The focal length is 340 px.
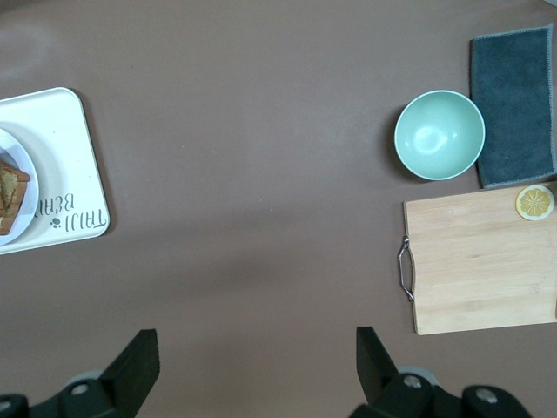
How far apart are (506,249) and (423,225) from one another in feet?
0.474

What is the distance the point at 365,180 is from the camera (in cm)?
57.1

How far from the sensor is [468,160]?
20.21 inches

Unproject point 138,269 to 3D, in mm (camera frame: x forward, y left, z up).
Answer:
(611, 258, -108)

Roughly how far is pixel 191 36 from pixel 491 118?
51.3cm

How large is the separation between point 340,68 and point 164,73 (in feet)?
0.972

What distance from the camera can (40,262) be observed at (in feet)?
2.040

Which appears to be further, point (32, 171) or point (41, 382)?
point (41, 382)

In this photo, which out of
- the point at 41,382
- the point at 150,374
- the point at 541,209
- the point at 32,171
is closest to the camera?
the point at 150,374

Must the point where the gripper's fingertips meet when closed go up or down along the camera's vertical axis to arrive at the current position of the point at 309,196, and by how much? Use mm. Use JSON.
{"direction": "up", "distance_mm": 84}

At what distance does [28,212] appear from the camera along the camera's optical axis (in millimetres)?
606

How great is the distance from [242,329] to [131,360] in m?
0.518

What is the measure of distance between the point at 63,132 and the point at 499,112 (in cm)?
74.0

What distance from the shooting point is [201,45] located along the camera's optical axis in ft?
1.839

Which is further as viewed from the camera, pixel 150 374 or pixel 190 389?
pixel 190 389

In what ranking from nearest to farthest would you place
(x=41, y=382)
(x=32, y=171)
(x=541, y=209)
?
(x=541, y=209) < (x=32, y=171) < (x=41, y=382)

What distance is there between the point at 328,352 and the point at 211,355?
8.55 inches

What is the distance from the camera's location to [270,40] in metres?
0.553

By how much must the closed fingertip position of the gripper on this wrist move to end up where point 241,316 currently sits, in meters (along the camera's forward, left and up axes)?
(0.447, 0.060, -0.133)

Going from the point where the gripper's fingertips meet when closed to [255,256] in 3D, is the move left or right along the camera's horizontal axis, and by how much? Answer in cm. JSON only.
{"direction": "left", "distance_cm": 3.4}

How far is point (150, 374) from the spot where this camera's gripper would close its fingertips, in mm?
50

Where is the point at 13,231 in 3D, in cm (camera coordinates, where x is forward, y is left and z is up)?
(60.8, 48.7, -3.8)

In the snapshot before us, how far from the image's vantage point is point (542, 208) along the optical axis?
21.46 inches

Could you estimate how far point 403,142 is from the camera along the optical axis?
540 mm

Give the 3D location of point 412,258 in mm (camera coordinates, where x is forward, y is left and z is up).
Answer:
(572, -225, -82)

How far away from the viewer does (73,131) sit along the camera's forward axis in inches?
23.11

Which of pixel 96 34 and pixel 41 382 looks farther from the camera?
pixel 41 382
